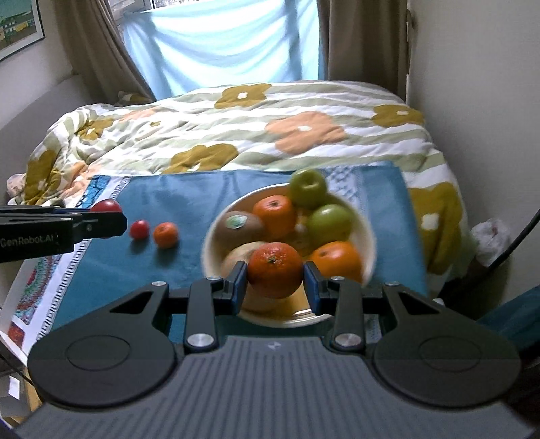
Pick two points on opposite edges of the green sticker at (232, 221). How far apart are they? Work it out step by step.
Real size ≈ 2.4 cm
Edge pixels: (225, 221), (246, 221)
Apparent size = 246 - 225 = 21 px
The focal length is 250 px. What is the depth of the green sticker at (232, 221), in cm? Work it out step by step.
Depth = focal length * real size / apparent size = 250 * 2.4 / 21 = 28.6 cm
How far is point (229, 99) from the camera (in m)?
1.149
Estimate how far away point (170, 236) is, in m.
0.328
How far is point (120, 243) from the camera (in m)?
0.354
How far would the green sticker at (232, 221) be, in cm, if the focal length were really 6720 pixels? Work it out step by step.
Depth = focal length * real size / apparent size = 6720 * 2.4 / 21 = 768.0 cm
